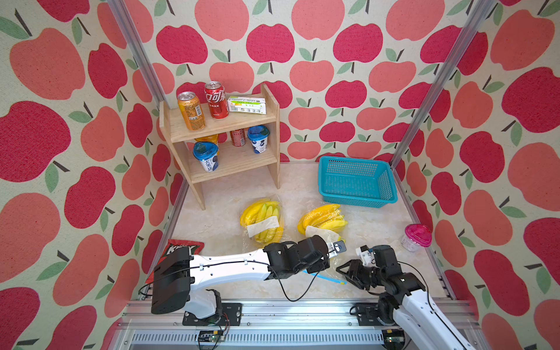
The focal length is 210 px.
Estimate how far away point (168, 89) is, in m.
0.940
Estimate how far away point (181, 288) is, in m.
0.401
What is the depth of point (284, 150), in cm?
120.9
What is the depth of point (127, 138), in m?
0.764
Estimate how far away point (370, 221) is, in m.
1.004
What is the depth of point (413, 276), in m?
0.614
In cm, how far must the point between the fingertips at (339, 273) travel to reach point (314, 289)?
11.5
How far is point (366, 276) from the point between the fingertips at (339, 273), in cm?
12.3
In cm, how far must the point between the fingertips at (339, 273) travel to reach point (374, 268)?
14.5
